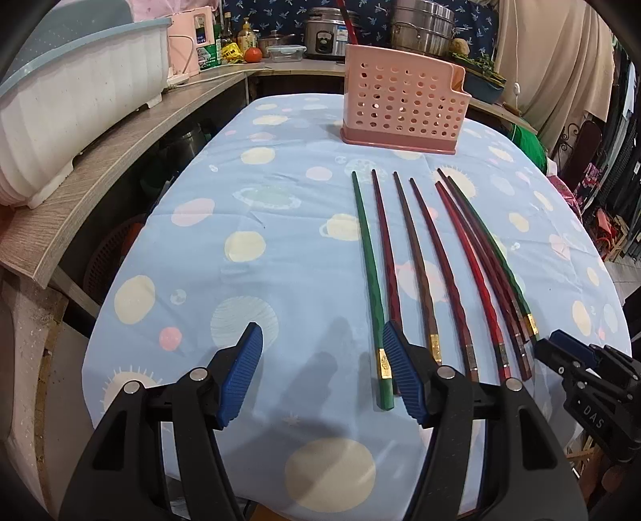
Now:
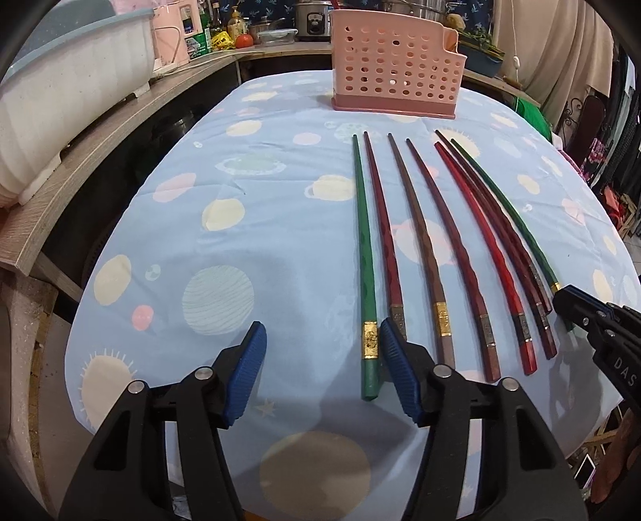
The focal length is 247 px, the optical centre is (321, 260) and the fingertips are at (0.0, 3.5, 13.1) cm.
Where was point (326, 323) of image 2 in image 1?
[340, 350]
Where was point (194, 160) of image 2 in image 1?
[211, 185]
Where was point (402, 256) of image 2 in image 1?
[403, 294]
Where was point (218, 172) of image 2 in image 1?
[236, 201]
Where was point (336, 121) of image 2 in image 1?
[346, 156]
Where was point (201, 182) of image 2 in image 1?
[220, 211]
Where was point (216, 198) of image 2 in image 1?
[237, 229]
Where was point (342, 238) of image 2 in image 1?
[353, 277]
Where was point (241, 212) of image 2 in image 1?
[262, 246]
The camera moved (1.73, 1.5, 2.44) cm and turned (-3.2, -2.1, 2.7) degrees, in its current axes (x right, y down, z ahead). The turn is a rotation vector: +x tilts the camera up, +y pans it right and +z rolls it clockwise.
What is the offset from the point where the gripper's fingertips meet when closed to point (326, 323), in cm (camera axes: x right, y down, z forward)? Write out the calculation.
Same point in image 1: (340, 350)
Lens distortion: small
Without the rotation = (340, 350) rotated by (3.2, 2.1, -2.7) degrees = (353, 334)
Parallax in x = 353 - 326 = 27 px
Pixels from centre = 353 - 321 = 32 px
Depth = (focal length * move right - pixels from centre * move ahead) / parallax = (247 * 1.73 - 32 * 2.44) / 27 = (427.31 - 78.08) / 27 = 349.23 / 27 = 12.9 cm
Right of the camera = (x - centre x) * depth / focal length = (326 - 321) * 12.9 / 247 = 0.3 cm
Down from the camera = (y - centre y) * depth / focal length = (323 - 260) * 12.9 / 247 = 3.3 cm
Offset = (right, down, depth) - fingertips = (0.3, 3.3, 12.9) - (0.0, 3.5, 13.1) = (0.3, -0.2, -0.2) cm
Is that point where the fingertips would close? yes
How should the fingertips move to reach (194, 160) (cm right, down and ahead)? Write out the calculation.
Same point in image 1: (211, 185)
Lens distortion: too large to triangulate
Depth ≈ 22.6 cm
Right of the camera ≈ -13.7 cm
Down from the camera ≈ -10.8 cm
Offset = (right, down, depth) - fingertips = (-13.7, -10.8, 22.6) - (0.0, 3.5, 13.1) = (-13.7, -14.3, 9.5) cm
Is that point where the fingertips would close? no
